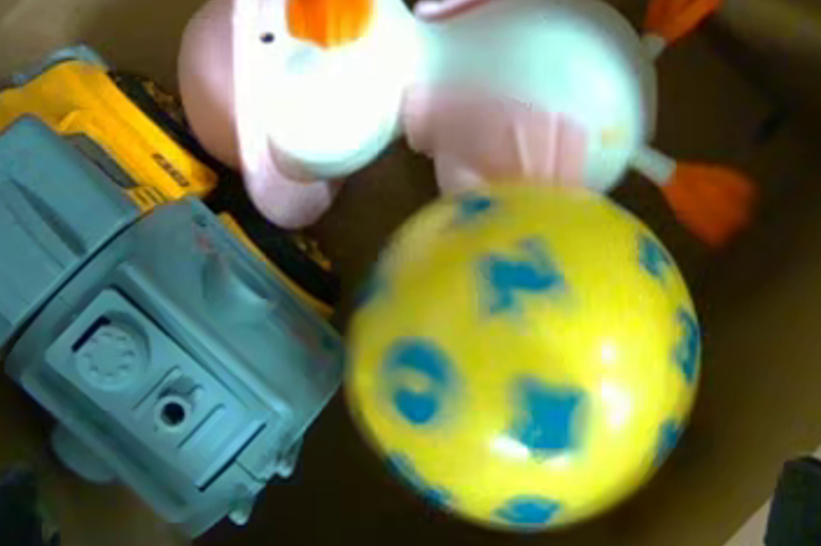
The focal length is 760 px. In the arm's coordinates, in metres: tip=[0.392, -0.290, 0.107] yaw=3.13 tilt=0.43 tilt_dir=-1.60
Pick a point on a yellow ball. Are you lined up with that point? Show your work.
Yellow ball: pixel (525, 330)
Going straight down, the gripper lands at: (412, 430)
Error right in the image ≈ 0.018 m
Error up in the image ≈ 0.018 m
Image right, in the arm's axes = (cos(yaw), sin(yaw)) = (cos(3.13), sin(3.13)) = (-1.000, 0.012)
Image up, in the arm's axes = (-sin(yaw), cos(yaw)) = (-0.012, -1.000)
Move = error right × image right + error up × image up = 0.018 × (-1.000, 0.012) + 0.018 × (-0.012, -1.000) = (-0.018, -0.018) m
New position = tip + move = (0.392, -0.290) + (-0.018, -0.018) = (0.374, -0.308) m
Length of the move = √((-0.018)² + (-0.018)²) = 0.025 m
Lined up (within 0.02 m)? 0.025 ≥ 0.02, so no
